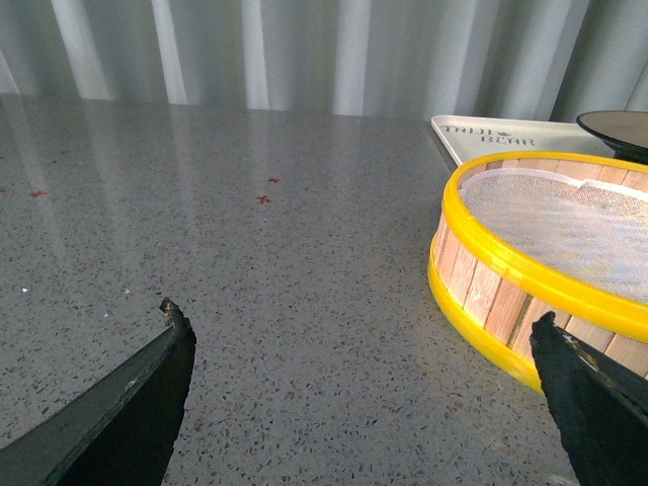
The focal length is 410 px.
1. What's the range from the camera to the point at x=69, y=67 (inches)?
about 26.6 in
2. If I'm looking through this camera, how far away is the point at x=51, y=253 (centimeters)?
about 30.3 cm
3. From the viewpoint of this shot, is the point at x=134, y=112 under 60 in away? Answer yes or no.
yes
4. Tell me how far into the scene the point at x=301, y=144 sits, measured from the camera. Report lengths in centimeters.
about 54.4 cm
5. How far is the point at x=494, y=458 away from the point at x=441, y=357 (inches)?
about 2.4 in
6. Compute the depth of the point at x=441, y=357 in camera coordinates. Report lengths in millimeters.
about 233 mm
